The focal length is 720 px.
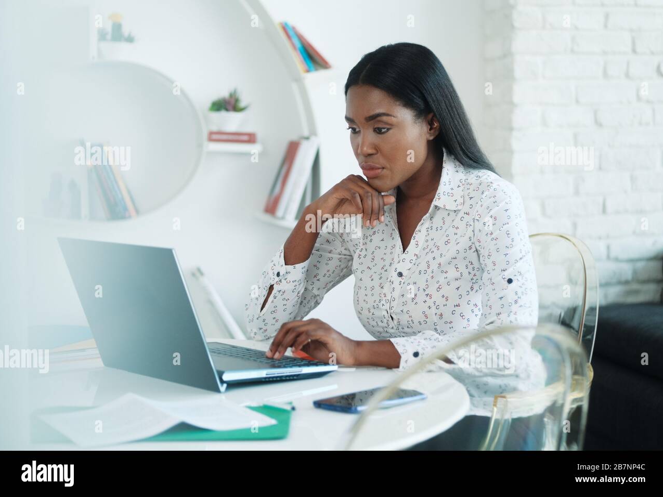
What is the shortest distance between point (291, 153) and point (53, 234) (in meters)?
0.88

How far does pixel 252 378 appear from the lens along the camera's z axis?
1.14 meters

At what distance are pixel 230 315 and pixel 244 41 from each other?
3.31ft

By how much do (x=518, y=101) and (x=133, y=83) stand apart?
1.44m

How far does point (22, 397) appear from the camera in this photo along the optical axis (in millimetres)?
656

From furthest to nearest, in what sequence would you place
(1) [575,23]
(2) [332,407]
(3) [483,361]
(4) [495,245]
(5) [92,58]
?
(1) [575,23], (5) [92,58], (4) [495,245], (3) [483,361], (2) [332,407]

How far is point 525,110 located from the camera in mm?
2773

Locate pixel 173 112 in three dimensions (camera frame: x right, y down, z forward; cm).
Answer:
(-57, -49, 259)

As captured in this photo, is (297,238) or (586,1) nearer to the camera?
(297,238)

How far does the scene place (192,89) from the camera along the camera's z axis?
2603mm

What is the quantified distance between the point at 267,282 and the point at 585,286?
754 mm

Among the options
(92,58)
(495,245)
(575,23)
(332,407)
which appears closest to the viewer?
(332,407)

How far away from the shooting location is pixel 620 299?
300 centimetres

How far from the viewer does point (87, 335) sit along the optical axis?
1.48m

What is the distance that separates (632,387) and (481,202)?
1311 millimetres

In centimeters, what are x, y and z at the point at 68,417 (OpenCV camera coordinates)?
(-34, 22, 93)

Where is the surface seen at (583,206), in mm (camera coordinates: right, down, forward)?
(1016, -171, 2884)

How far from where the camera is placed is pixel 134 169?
257 cm

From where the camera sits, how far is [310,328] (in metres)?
1.27

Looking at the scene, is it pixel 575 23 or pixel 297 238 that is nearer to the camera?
pixel 297 238

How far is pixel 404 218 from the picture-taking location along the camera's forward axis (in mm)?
1689
